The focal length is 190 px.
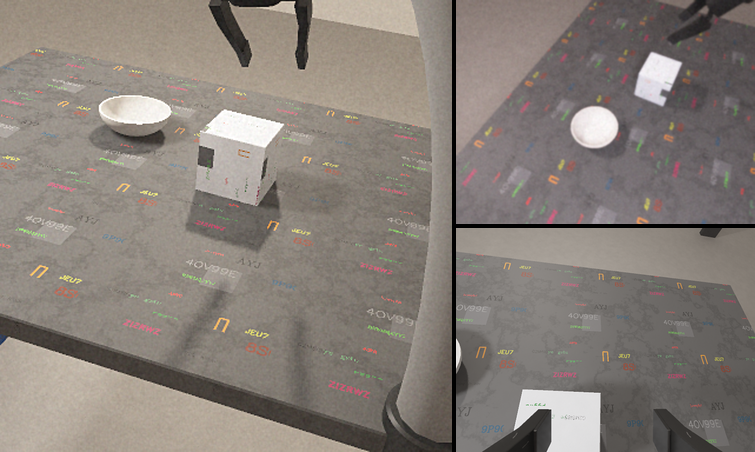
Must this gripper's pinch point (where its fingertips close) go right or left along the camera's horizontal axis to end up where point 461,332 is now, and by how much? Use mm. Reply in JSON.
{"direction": "left", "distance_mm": 258}

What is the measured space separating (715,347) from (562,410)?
1.246ft

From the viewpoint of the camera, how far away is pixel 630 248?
2.065m

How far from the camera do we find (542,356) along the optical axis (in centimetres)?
34.3

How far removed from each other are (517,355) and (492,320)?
0.092 metres

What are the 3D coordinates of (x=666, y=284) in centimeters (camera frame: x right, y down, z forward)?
(16.7, -15.3, 51.0)

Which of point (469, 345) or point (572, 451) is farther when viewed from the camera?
point (469, 345)

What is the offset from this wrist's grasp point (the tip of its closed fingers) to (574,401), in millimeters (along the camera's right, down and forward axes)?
(-36, 18, 102)

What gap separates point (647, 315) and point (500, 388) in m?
0.335

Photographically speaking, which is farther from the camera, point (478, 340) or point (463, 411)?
point (478, 340)

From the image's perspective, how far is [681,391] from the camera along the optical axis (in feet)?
1.189

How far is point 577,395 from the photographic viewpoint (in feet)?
0.757

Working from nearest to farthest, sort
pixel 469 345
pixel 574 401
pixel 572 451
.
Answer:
pixel 572 451 → pixel 574 401 → pixel 469 345

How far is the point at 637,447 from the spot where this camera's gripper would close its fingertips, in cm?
21.7

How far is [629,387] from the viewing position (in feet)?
1.135

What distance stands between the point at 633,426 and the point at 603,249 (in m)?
1.996

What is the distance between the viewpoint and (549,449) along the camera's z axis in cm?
19.8

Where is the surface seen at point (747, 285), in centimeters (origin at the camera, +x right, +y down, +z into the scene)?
(164.6, -63.7, 215.3)

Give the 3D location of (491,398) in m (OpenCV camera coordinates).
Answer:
(-0.181, 0.093, 0.294)

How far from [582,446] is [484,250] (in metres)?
1.996

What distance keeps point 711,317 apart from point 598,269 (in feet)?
1.045

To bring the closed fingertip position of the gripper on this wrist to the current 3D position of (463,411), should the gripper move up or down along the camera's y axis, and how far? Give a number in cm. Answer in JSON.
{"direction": "down", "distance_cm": 5.0}

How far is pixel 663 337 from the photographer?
0.418 metres

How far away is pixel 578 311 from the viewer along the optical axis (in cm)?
40.9

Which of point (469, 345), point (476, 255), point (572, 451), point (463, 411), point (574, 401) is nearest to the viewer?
point (572, 451)

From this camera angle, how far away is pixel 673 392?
1.176 feet
